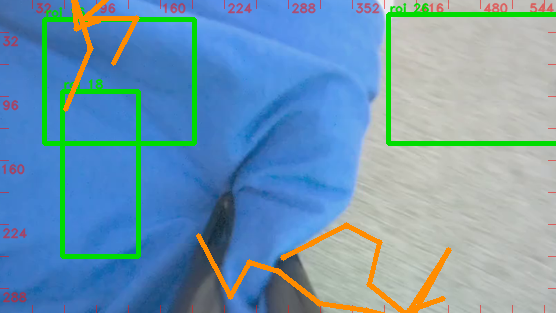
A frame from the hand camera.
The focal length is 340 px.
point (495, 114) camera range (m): 0.150
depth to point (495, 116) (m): 0.149
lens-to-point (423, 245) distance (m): 0.125
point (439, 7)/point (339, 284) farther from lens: point (439, 7)
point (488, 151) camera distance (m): 0.143
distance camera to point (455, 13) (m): 0.164
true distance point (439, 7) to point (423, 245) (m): 0.107
